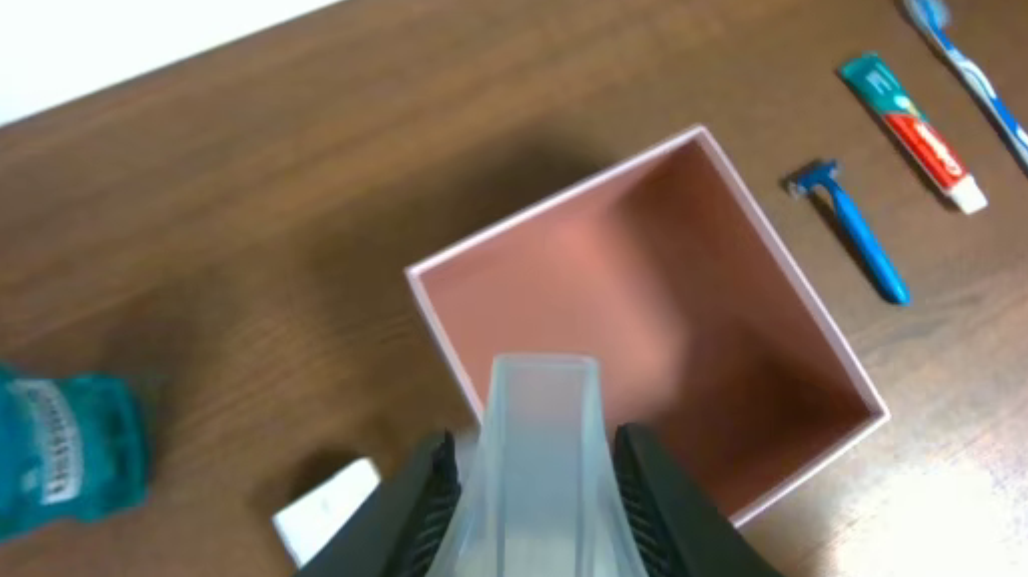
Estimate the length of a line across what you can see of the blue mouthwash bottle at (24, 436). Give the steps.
True size ≈ 6.5 cm
Opposite edges: (24, 379), (24, 531)
Size in pixels = 531 - 379 = 152 px
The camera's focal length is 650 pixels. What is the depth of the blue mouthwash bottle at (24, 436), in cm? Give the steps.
Distance from the camera = focal length · true size / size in pixels = 650 · 6.5 / 152 = 27.8 cm
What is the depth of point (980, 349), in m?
0.465
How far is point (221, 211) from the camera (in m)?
0.431
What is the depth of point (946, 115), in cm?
52.3
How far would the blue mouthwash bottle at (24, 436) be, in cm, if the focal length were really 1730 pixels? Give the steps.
Distance from the camera = focal length · true size / size in pixels = 1730 · 6.5 / 152 = 74.0 cm
